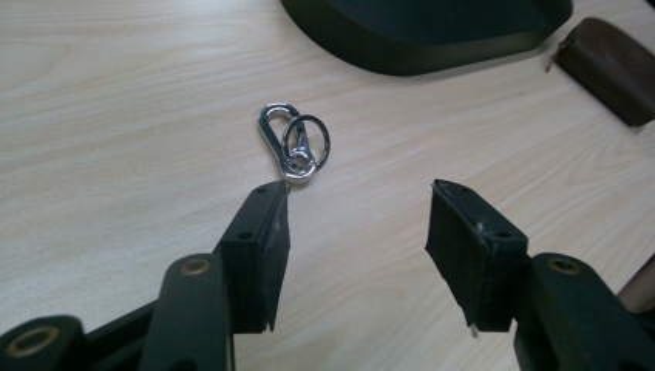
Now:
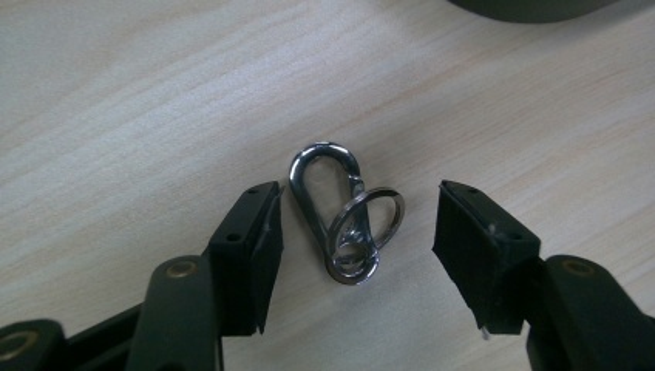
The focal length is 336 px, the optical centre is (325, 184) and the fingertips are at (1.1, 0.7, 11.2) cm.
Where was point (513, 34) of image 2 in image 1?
[380, 78]
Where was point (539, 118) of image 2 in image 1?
[404, 116]
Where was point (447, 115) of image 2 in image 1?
[350, 107]
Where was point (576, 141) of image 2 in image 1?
[429, 130]
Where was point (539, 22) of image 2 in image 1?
[394, 74]
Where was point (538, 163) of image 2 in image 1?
[409, 138]
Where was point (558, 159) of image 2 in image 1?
[422, 138]
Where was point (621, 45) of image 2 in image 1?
[439, 91]
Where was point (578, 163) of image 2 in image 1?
[434, 141]
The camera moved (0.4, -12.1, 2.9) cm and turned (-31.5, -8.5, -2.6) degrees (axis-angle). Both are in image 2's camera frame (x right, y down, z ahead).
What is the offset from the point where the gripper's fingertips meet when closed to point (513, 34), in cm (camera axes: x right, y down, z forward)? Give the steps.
Match in image 1: (380, 78)
Lens distortion: small
Corrected for the turn = (380, 78) rotated by (31.5, 8.5, 2.6) degrees = (487, -212)
Disparity in y = -212 - 34 = -246 px
Pixels from centre = -212 - 184 = -396 px
Depth = (focal length · move down - pixels from centre · move ahead) / disparity = (336 · (-12.1) - (-396) · 2.9) / (-246) = (-4065.6 - (-1148.4)) / (-246) = -2917.2 / (-246) = 11.9 cm
Right of the camera = (x - centre x) · depth / focal length = (513 - 325) · 11.9 / 336 = 6.7 cm
Down from the camera = (y - centre y) · depth / focal length = (34 - 184) · 11.9 / 336 = -5.3 cm
From the fingertips = (right, down, depth) - fingertips = (6.7, -5.3, 11.9) - (1.1, 0.7, 11.2) = (5.6, -6.0, 0.7) cm
Between the fingers? no
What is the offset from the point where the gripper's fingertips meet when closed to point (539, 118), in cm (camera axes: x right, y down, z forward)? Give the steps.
Match in image 1: (404, 116)
Lens distortion: small
Corrected for the turn = (404, 116) rotated by (31.5, 8.5, 2.6) degrees = (508, -135)
Disparity in y = -135 - 118 = -253 px
Pixels from centre = -135 - 184 = -319 px
Depth = (focal length · move down - pixels from centre · move ahead) / disparity = (336 · (-12.1) - (-319) · 2.9) / (-253) = (-4065.6 - (-925.1)) / (-253) = -3140.5 / (-253) = 12.4 cm
Right of the camera = (x - centre x) · depth / focal length = (539 - 325) · 12.4 / 336 = 7.9 cm
Down from the camera = (y - centre y) · depth / focal length = (118 - 184) · 12.4 / 336 = -2.4 cm
From the fingertips = (right, down, depth) - fingertips = (7.9, -2.4, 12.4) - (1.1, 0.7, 11.2) = (6.8, -3.1, 1.2) cm
Between the fingers? no
